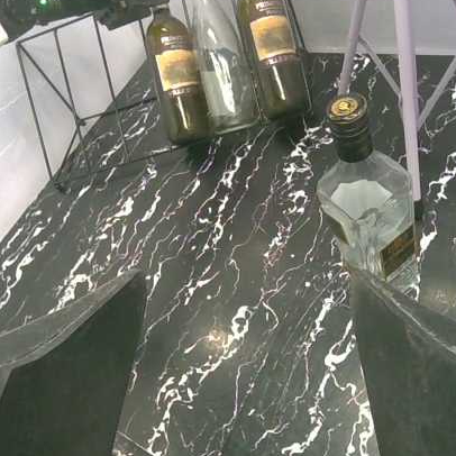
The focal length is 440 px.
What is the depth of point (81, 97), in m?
0.959
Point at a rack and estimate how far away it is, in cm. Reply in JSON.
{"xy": [76, 157], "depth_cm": 89.4}
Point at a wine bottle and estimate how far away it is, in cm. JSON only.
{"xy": [266, 30], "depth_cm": 66.8}
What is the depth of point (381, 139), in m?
0.649
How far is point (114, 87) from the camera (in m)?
0.999
